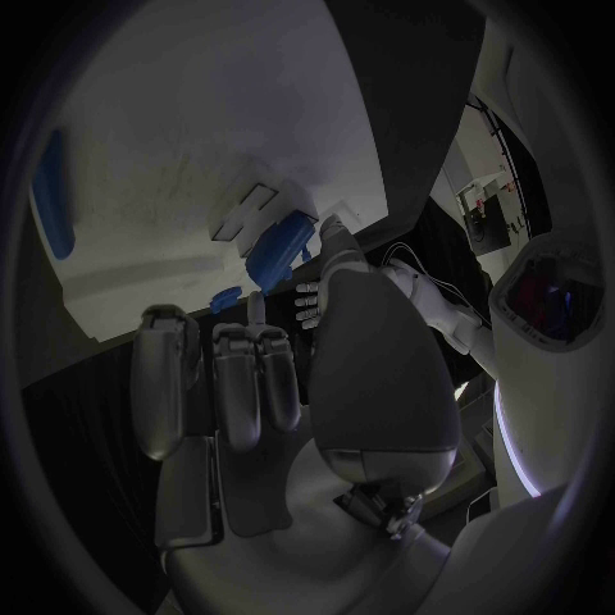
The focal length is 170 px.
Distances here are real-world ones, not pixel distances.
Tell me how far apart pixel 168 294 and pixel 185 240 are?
0.068 meters

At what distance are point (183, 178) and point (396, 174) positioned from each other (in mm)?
196

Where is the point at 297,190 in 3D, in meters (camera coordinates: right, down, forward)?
(-0.004, -0.073, 0.123)

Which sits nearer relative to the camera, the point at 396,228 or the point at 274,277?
the point at 274,277

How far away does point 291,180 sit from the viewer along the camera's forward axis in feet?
0.364

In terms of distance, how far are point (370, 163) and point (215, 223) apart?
0.430ft

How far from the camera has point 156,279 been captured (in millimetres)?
113

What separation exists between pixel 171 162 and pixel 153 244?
6.4cm

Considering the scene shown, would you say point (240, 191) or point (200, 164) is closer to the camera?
point (200, 164)

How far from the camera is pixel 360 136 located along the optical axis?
0.293 ft

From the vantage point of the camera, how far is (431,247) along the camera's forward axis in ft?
3.436

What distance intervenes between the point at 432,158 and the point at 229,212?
0.709 ft

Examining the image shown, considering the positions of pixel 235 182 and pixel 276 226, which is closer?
pixel 235 182

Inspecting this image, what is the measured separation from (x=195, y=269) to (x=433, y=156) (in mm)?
275

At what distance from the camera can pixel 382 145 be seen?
103mm

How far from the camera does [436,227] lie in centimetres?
102.5

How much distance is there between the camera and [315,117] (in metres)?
0.068

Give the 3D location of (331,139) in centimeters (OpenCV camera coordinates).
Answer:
(1.7, -8.3, 8.6)

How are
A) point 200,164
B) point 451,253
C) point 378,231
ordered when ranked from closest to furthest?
point 200,164, point 378,231, point 451,253

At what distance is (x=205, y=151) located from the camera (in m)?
0.061

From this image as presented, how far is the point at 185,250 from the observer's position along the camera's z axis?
125 millimetres

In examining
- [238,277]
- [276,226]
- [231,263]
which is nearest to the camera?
[276,226]

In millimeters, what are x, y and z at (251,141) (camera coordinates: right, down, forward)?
(-26, -67, 69)
